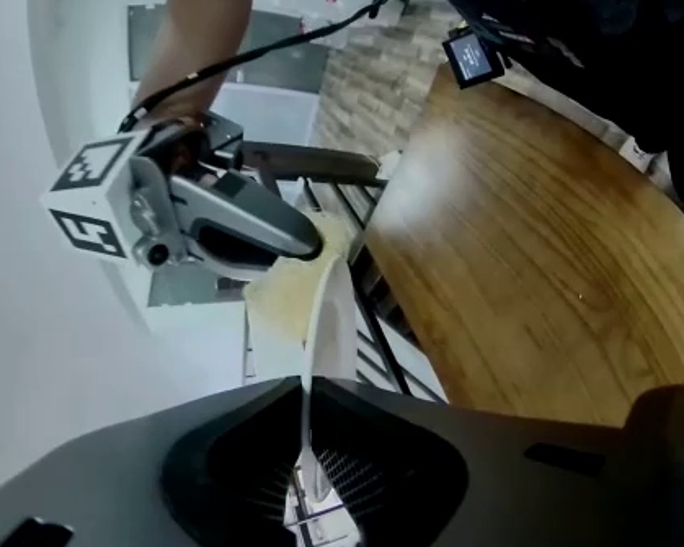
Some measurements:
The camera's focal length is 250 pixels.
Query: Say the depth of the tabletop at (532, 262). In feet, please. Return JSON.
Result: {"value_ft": 1.4}
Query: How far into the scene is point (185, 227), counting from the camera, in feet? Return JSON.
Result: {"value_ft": 0.5}
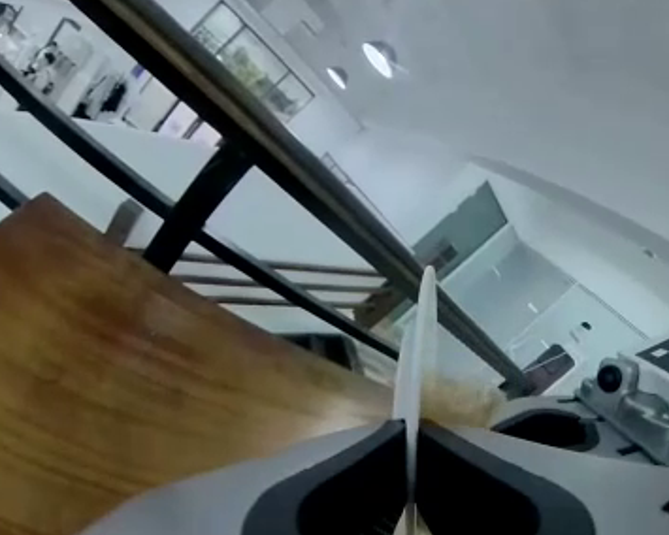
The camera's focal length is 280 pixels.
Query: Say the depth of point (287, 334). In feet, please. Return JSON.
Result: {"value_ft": 7.8}
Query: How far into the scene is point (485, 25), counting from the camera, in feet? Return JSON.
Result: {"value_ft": 8.2}
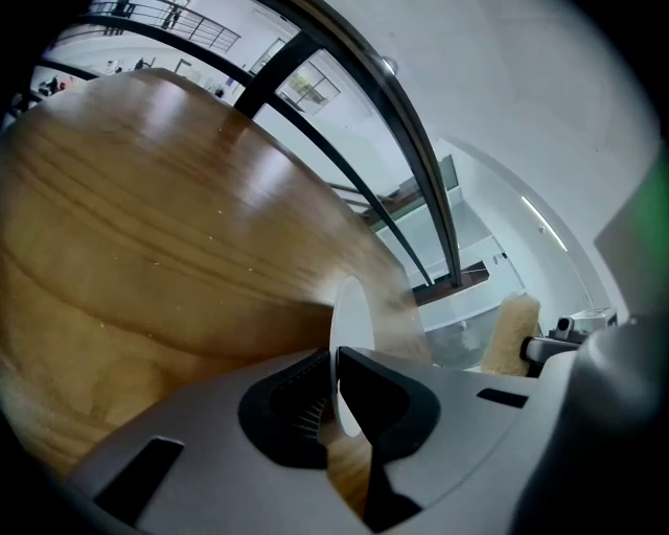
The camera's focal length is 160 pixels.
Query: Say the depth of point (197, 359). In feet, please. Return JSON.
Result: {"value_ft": 0.2}
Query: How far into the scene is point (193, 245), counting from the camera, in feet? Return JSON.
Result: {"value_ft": 0.3}
